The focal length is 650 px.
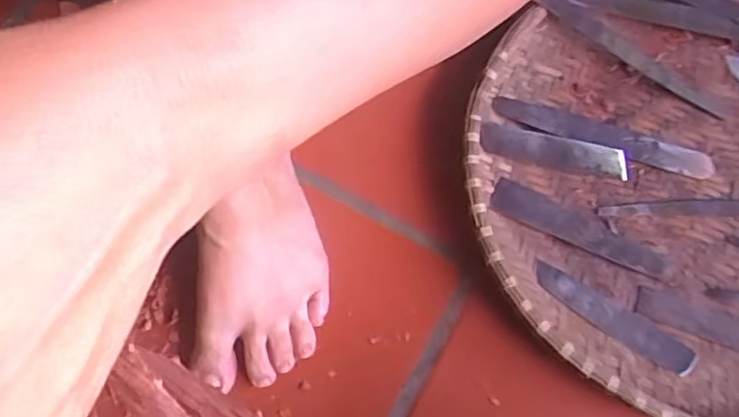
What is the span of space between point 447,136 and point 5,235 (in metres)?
0.361

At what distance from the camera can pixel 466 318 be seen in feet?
1.400

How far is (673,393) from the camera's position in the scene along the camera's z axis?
0.400 m

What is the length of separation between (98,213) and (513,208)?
1.146ft

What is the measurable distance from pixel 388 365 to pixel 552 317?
0.110 metres

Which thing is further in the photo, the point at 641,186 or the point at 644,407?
the point at 641,186

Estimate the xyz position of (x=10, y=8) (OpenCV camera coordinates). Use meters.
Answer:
(-0.290, -0.162, 0.525)

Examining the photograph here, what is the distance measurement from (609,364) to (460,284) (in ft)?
0.343

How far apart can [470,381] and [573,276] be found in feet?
0.321

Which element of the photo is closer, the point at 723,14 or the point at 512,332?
the point at 512,332

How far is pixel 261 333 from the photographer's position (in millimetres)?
416

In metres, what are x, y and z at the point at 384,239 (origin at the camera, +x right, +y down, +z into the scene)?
(0.011, 0.022, 0.454)

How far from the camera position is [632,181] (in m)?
0.457

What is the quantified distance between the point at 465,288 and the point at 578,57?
0.640 feet

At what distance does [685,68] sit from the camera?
47.8 cm

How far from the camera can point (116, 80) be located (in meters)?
0.131

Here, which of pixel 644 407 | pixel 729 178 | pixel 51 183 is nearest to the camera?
pixel 51 183

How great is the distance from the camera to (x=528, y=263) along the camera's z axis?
1.425 ft

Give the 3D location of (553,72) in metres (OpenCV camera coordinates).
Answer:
(0.135, -0.100, 0.477)

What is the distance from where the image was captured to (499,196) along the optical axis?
0.443 m

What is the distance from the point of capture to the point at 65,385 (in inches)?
5.03

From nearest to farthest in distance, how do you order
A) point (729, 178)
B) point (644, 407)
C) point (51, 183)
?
1. point (51, 183)
2. point (644, 407)
3. point (729, 178)
